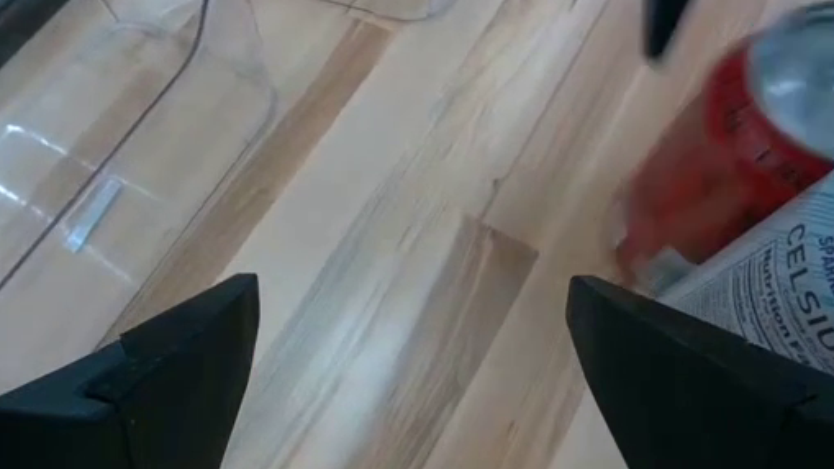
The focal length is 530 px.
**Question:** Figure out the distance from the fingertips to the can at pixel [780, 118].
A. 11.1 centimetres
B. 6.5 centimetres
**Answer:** A

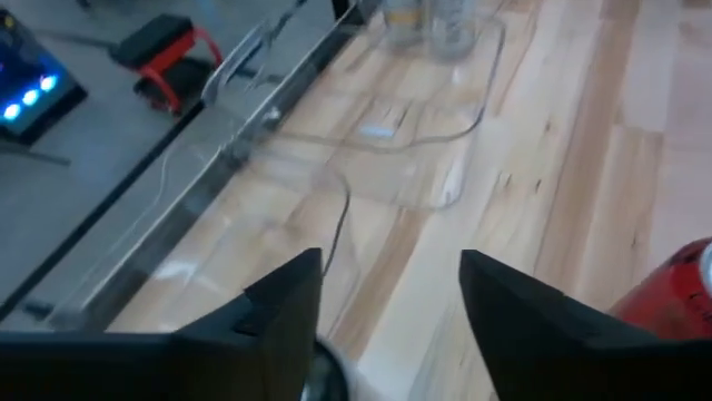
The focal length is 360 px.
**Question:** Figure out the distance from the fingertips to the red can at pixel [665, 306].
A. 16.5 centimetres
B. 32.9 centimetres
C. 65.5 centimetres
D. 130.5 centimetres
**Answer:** A

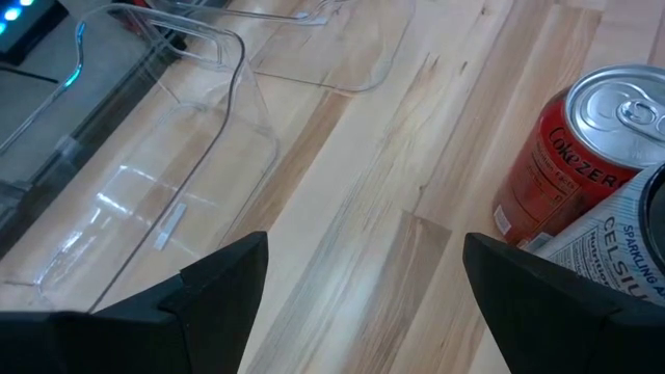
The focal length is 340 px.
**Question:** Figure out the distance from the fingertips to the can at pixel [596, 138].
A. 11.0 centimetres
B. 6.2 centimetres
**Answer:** A

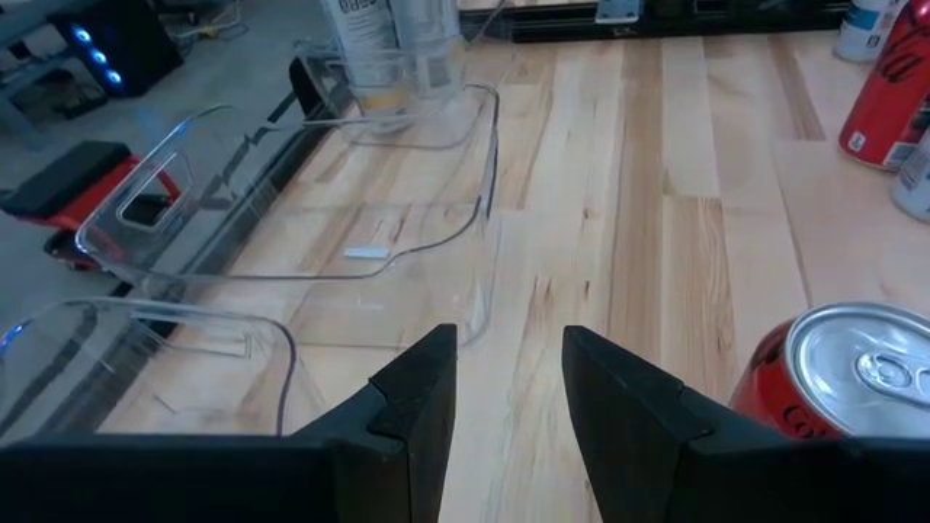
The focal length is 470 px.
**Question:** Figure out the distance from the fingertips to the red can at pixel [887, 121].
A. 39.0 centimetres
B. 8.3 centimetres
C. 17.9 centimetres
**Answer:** A

